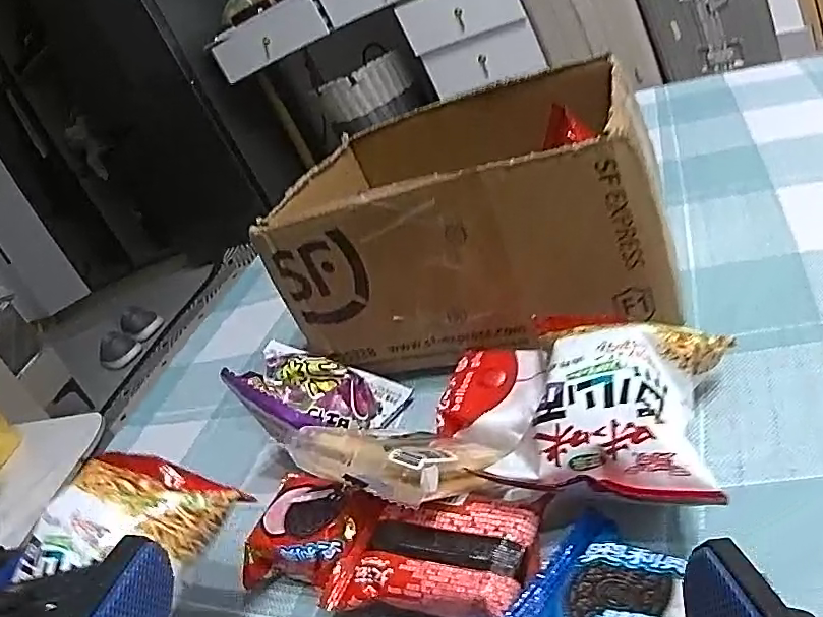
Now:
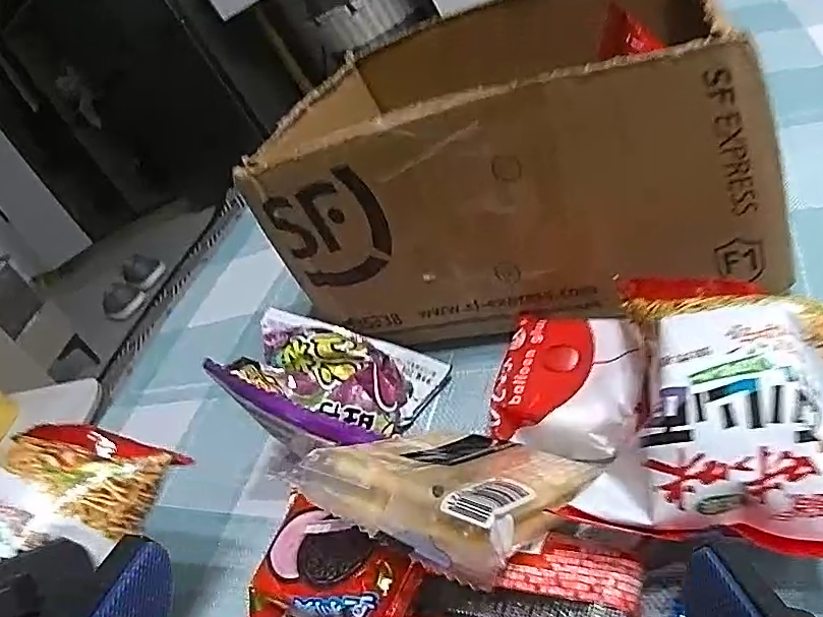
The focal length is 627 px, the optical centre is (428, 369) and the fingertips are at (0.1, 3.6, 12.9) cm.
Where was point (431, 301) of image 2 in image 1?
[399, 338]
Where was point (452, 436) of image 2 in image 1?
[407, 432]
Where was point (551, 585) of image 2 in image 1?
[468, 526]
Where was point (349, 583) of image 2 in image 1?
[323, 533]
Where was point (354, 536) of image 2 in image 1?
[329, 503]
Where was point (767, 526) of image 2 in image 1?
[621, 479]
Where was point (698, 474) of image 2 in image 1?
[568, 440]
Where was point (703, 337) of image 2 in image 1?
[581, 350]
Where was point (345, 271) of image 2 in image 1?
[332, 312]
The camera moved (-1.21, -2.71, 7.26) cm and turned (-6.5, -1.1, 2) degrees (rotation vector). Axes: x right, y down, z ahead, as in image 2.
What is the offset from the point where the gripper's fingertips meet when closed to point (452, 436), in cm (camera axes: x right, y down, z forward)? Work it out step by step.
Match in image 1: (407, 432)
Lens distortion: small
Corrected for the turn = (407, 432) rotated by (6.5, 1.1, -2) degrees = (420, 361)
Disparity in y = 361 - 436 = -75 px
Pixels from centre = 361 - 369 = -8 px
Depth = (focal length · move down - pixels from centre · move ahead) / disparity = (627 · (-2.71) - (-8) · 7.26) / (-75) = (-1699.17 - (-58.08)) / (-75) = -1641.09 / (-75) = 21.9 cm
Right of the camera = (x - centre x) · depth / focal length = (452 - 428) · 21.9 / 627 = 0.8 cm
Down from the camera = (y - centre y) · depth / focal length = (436 - 369) · 21.9 / 627 = 2.3 cm
From the fingertips = (right, down, depth) - fingertips = (0.8, 2.3, 21.9) - (0.1, 3.6, 12.9) = (0.7, -1.3, 9.0) cm
Between the fingers? no
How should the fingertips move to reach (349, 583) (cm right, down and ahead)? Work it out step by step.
Match in image 1: (323, 533)
Lens distortion: small
Corrected for the turn = (323, 533) rotated by (6.5, 1.1, -2) degrees = (342, 462)
Disparity in y = 462 - 583 = -121 px
Pixels from centre = 462 - 369 = 93 px
Depth = (focal length · move down - pixels from centre · move ahead) / disparity = (627 · (-2.71) - 93 · 7.26) / (-121) = (-1699.17 - 675.18) / (-121) = -2374.35 / (-121) = 19.6 cm
Right of the camera ≈ -2.6 cm
Down from the camera ≈ 7.1 cm
From the fingertips = (right, down, depth) - fingertips = (-2.6, 7.1, 19.6) - (0.1, 3.6, 12.9) = (-2.7, 3.5, 6.7) cm
Between the fingers? no
